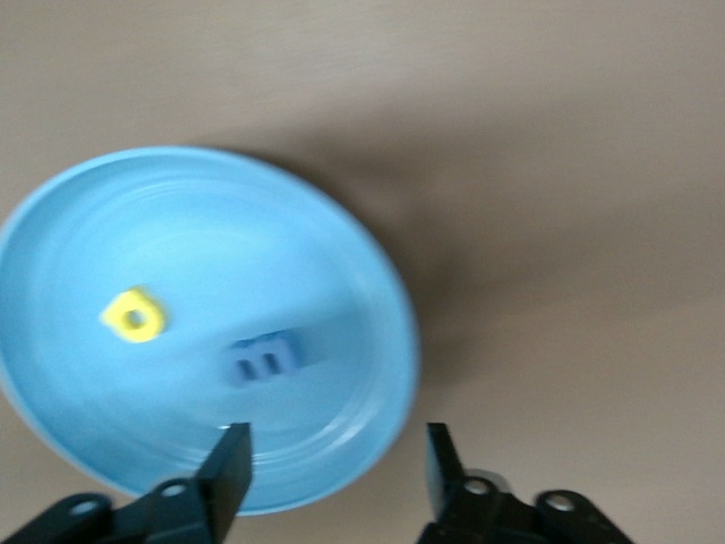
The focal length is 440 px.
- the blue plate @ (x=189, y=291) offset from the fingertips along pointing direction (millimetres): 54
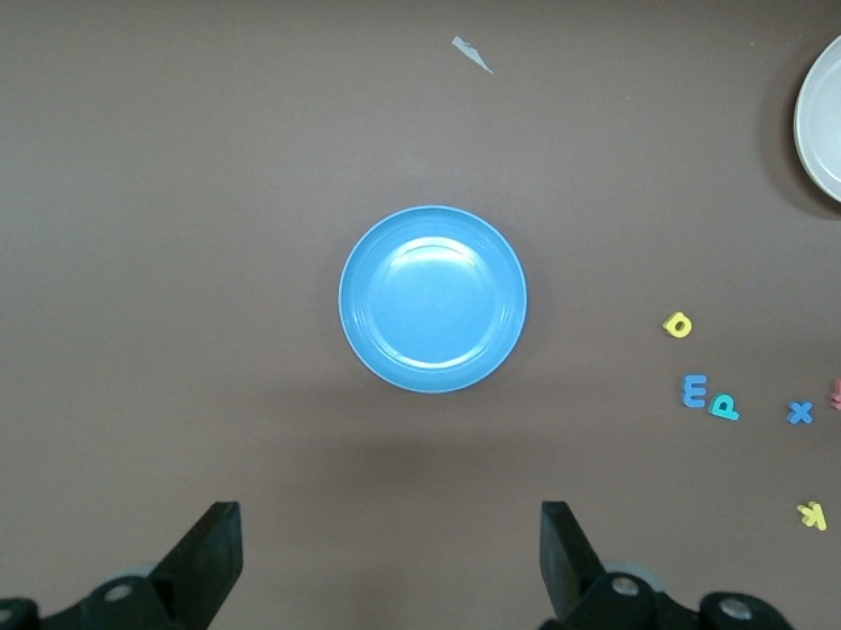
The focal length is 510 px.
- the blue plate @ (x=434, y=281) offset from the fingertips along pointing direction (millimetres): 397
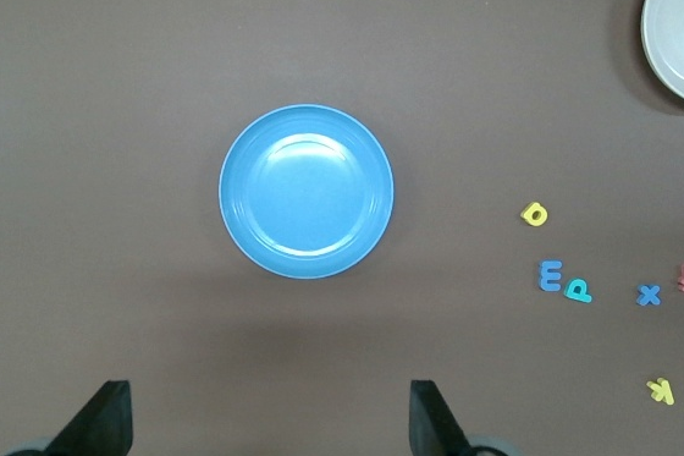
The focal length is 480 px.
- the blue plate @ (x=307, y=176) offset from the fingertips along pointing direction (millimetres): 397
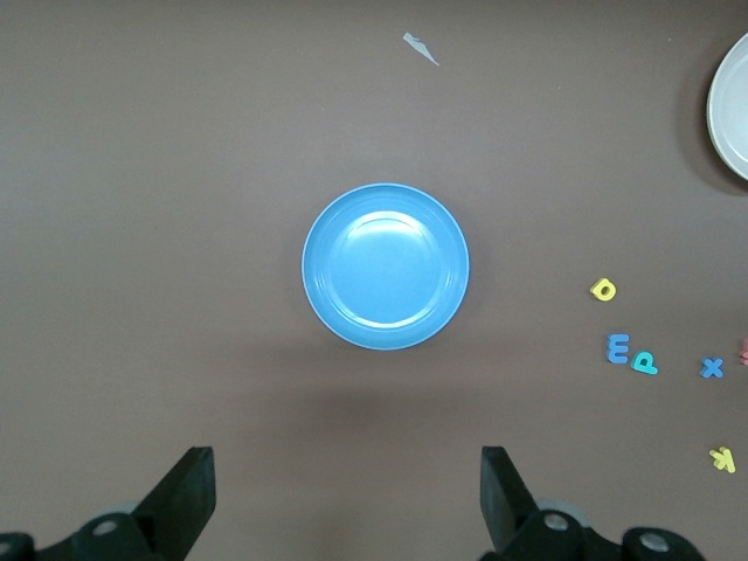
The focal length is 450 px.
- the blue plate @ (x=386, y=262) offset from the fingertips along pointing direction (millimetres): 397
